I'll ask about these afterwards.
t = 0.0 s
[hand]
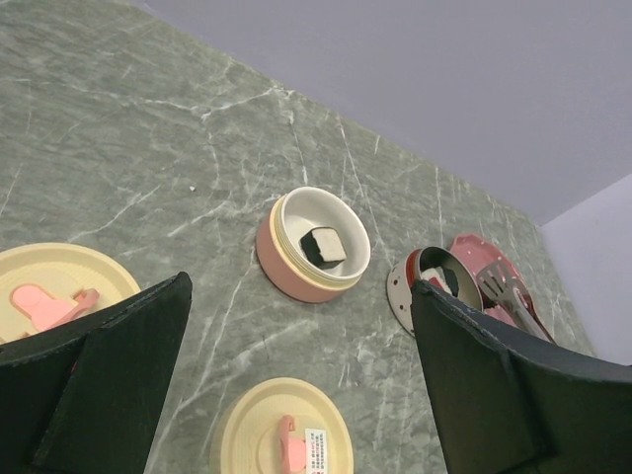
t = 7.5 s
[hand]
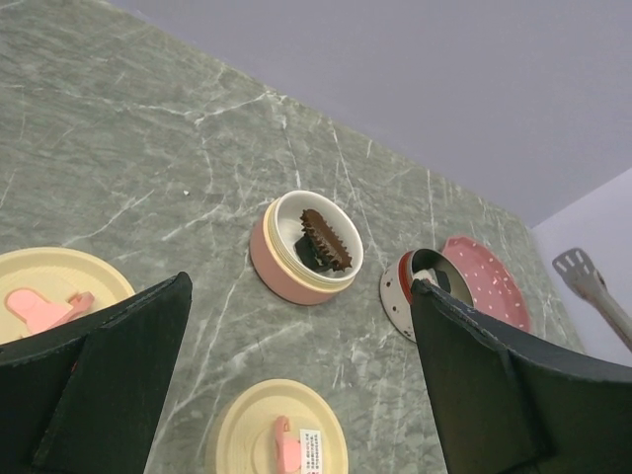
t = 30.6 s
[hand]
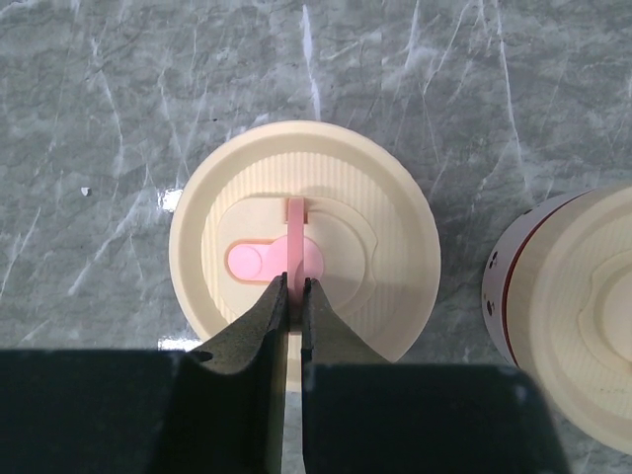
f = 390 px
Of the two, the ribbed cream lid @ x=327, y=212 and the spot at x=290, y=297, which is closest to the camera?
the spot at x=290, y=297

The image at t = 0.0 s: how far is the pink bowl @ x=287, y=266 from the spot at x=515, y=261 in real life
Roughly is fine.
0.56 m

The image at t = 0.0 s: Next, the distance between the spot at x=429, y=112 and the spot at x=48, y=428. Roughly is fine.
0.70 m

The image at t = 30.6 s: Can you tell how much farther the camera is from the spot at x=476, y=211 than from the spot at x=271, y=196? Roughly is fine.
0.06 m

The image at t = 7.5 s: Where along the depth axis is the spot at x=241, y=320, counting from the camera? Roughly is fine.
0.36 m

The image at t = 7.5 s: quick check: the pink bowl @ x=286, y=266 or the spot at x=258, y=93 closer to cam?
the pink bowl @ x=286, y=266

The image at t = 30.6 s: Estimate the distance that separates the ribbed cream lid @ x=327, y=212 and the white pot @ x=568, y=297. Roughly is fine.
0.11 m

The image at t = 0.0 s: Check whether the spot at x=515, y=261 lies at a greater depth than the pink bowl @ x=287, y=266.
yes

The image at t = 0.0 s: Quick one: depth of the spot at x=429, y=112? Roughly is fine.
0.67 m

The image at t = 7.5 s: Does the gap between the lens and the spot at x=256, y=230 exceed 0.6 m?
no

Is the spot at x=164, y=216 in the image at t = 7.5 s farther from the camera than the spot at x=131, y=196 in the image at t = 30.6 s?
yes

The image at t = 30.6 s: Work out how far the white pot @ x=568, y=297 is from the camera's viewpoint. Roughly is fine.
0.16 m

